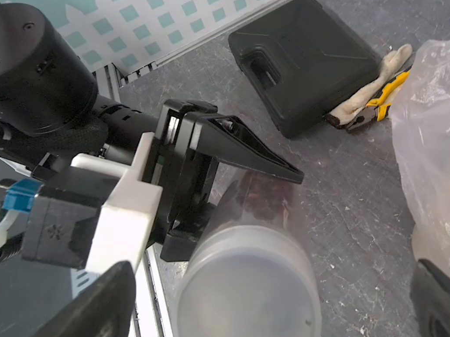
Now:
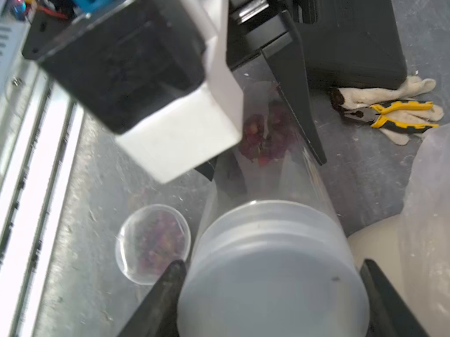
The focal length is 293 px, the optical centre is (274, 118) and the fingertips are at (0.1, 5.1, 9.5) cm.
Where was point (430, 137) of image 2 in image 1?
[393, 114]
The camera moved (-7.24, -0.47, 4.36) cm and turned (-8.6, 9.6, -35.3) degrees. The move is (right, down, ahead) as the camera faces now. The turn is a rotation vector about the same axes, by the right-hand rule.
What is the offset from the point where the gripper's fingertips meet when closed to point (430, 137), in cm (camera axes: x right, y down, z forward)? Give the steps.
In image 1: (393, 114)
Lens distortion: small
Corrected for the turn = (393, 114) rotated by (8.6, -9.6, 35.3) degrees = (336, 126)
Shift in x = 336 − 430 = -94 px
Pixels from centre = 336 − 274 = 62 px
Depth = (focal length × move right − pixels from centre × move ahead) ÷ shift = (293 × (-7.24) − 62 × 4.36) ÷ (-94) = (-2121.32 − 270.32) ÷ (-94) = -2391.64 ÷ (-94) = 25.4 cm
Right of the camera = (x − centre x) × depth ÷ focal length = (430 − 274) × 25.4 ÷ 293 = 13.5 cm
Down from the camera = (y − centre y) × depth ÷ focal length = (137 − 118) × 25.4 ÷ 293 = 1.6 cm
Offset = (right, down, depth) − fingertips = (13.5, 1.6, 25.4) − (0.1, 5.1, 9.5) = (13.4, -3.5, 15.9) cm
Is that point where the fingertips would close? no
